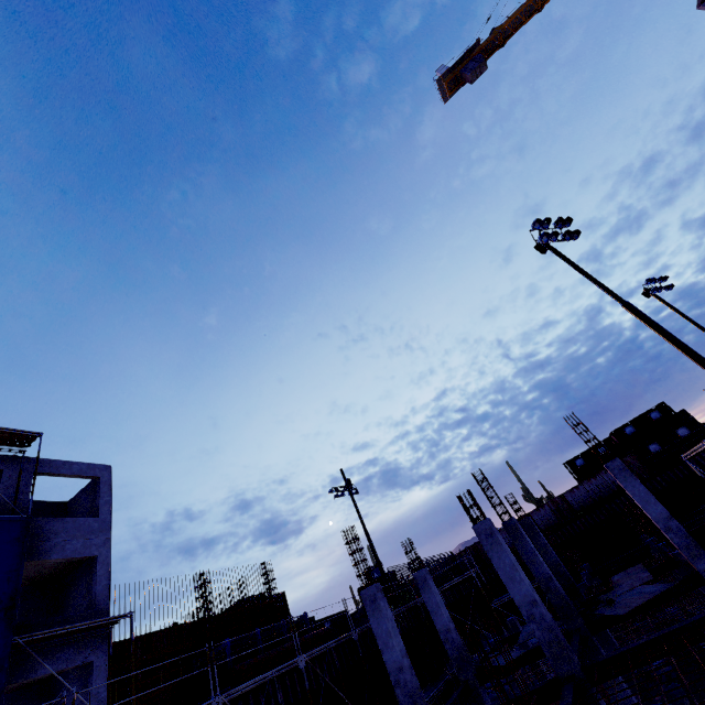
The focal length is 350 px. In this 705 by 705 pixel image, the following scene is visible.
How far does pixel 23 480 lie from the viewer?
1603 centimetres

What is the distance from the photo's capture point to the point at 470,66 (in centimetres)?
4475

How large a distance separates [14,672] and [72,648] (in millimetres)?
1760

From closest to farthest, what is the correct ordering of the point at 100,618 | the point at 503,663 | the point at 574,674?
the point at 574,674, the point at 503,663, the point at 100,618

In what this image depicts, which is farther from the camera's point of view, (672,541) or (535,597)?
(672,541)

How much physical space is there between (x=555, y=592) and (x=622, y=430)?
32.4m

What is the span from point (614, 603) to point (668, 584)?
2118 mm

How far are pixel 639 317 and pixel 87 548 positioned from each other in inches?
1065

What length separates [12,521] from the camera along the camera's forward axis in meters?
13.5

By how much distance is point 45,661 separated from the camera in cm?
1309

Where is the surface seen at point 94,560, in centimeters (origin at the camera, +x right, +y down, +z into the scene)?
(-1208, 971, 1648)

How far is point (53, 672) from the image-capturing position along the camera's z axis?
1187 centimetres

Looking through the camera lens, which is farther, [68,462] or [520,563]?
[520,563]

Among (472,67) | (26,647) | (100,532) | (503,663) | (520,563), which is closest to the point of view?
(26,647)

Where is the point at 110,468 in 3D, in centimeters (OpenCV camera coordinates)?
(-1339, 643, 1952)

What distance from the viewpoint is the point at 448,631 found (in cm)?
1551

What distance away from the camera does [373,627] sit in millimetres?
12547

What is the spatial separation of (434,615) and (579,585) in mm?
11433

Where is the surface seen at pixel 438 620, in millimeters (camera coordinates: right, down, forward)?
(3887, 12056, 15844)

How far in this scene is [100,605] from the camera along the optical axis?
1540cm

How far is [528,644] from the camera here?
70.5 feet

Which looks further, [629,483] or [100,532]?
[100,532]

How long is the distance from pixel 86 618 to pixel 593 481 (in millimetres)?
41818
